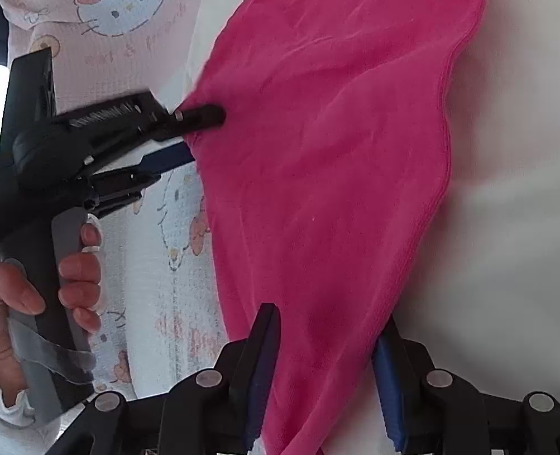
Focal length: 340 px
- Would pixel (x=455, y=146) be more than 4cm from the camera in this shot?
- yes
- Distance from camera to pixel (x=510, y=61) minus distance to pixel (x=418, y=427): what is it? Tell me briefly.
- 2.0cm, approximately.
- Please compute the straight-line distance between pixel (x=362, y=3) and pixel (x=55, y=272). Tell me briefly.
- About 21.2cm apart.
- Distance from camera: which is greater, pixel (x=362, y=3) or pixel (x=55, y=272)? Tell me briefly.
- Farther: pixel (x=55, y=272)
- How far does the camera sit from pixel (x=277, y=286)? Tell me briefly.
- Somewhere near 14.5cm.
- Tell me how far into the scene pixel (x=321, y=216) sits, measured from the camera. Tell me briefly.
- About 13.1cm.
